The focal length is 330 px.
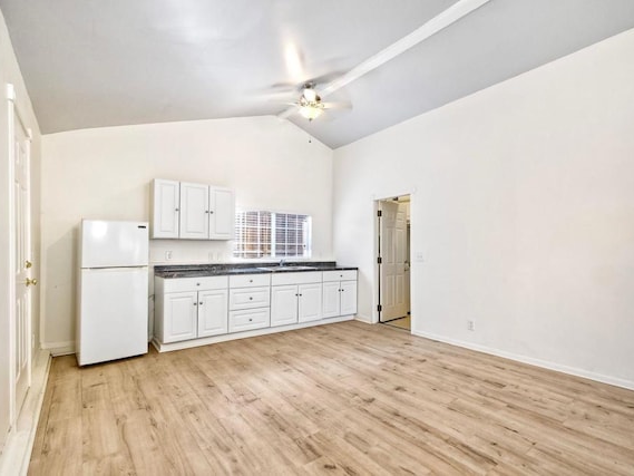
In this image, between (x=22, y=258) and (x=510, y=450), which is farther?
(x=22, y=258)

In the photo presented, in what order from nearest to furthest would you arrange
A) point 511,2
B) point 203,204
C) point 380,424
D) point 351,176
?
point 380,424
point 511,2
point 203,204
point 351,176

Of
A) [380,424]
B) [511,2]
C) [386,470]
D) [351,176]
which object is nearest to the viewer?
[386,470]

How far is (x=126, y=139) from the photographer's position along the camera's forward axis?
4.28 m

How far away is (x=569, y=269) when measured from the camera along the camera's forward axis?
3.23 m

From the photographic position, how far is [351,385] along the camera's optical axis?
2978 mm

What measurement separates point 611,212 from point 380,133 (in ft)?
10.6

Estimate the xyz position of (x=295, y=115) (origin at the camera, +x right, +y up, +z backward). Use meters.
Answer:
(-0.34, 2.02, -5.41)

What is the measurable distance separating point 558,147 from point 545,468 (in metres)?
2.93

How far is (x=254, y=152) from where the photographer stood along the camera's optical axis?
5333 mm

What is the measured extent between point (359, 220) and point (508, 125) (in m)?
2.66

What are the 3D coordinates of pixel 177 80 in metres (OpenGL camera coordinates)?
(-1.39, 1.57, -3.30)

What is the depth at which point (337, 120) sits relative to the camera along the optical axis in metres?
5.29

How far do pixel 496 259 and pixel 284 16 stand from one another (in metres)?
3.34

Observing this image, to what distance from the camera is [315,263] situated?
6.01 m

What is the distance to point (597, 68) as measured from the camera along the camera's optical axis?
306cm

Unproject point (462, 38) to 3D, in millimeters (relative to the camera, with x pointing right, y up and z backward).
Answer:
(1430, 1952, -3175)

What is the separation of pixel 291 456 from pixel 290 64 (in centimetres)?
348

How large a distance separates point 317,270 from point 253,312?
1.21m

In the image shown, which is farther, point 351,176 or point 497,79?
point 351,176

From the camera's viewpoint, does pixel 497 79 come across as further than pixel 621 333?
Yes

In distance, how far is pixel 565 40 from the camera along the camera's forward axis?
10.1 ft

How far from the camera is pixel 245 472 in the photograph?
184 centimetres
